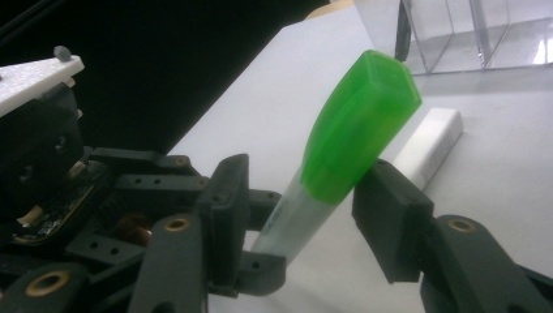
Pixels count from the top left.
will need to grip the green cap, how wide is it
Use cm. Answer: ~1.8 cm
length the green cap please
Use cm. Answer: ~4.4 cm
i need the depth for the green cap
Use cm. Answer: ~6.6 cm
